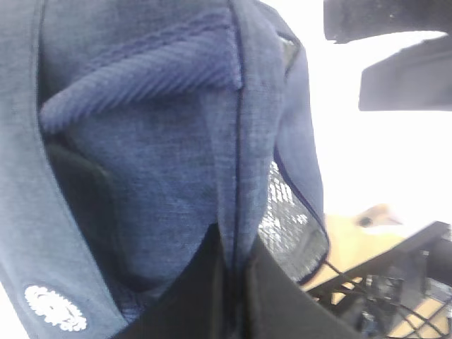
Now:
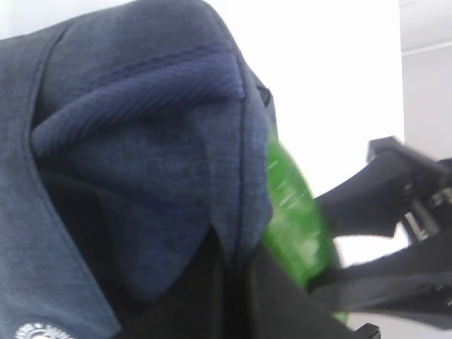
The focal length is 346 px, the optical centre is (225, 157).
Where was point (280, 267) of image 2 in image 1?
on the gripper
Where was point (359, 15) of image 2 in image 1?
out of view
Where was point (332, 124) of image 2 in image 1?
out of view
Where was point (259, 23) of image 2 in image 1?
out of view
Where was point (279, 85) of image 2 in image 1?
out of view
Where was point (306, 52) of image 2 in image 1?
out of view
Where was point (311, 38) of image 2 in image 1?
out of view
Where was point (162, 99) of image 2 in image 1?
moved
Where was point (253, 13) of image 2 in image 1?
out of view
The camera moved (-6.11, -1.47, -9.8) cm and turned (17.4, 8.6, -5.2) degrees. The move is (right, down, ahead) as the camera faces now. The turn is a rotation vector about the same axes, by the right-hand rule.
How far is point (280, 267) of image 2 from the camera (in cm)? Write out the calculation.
Match in image 1: it moves with the camera, so can't triangulate
Estimated depth ~ 8.9 cm
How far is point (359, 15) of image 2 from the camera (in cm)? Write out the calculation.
Match in image 1: out of view, so can't triangulate
Estimated depth ~ 69.9 cm
